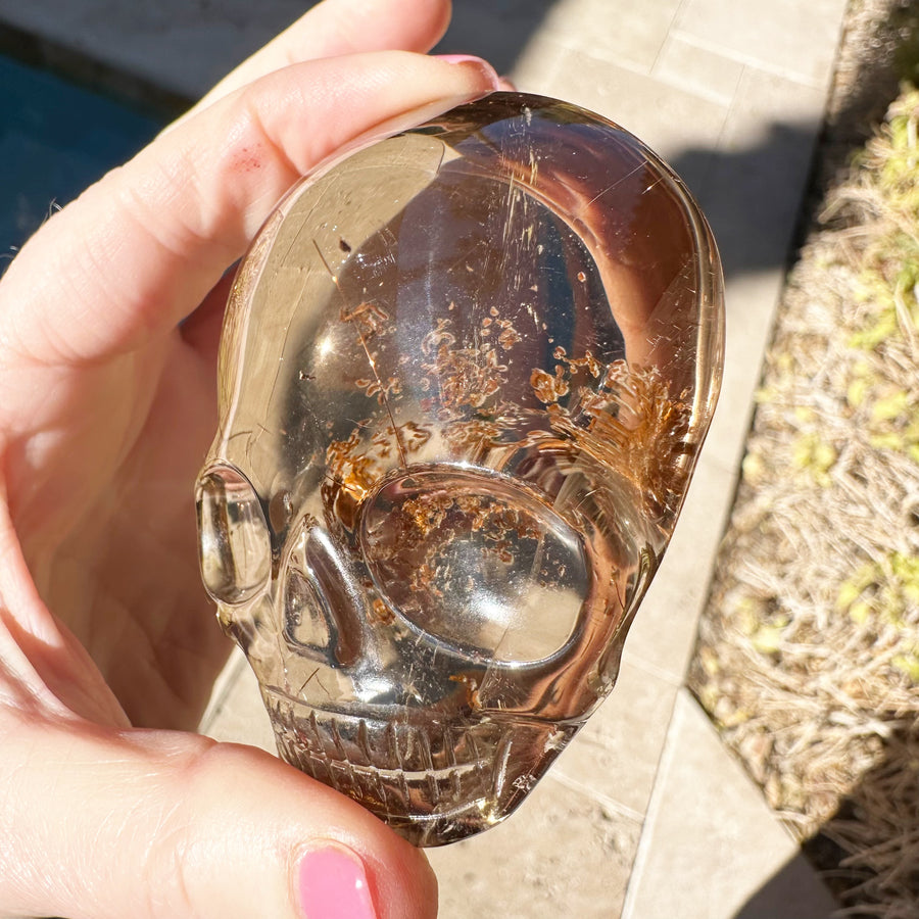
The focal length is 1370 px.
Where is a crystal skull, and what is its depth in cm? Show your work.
Location: (457, 445)
Opposite edges: (376, 813), (539, 98)
Size in the image = √((539 - 376)² + (813 - 98)²) = 733 px
Physical size ≈ 7.8 cm
Depth = focal length · physical size / size in the image = 1370 · 7.8 / 733 = 14.6 cm
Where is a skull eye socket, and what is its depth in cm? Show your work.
Location: (231, 536)
Opposite edges: (222, 466), (240, 602)
Size in the image = √((240 - 222)² + (602 - 466)²) = 137 px
Physical size ≈ 1.5 cm
Depth = focal length · physical size / size in the image = 1370 · 1.5 / 137 = 15.0 cm
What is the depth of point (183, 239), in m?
0.176
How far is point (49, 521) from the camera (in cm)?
18.4
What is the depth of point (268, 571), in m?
0.149
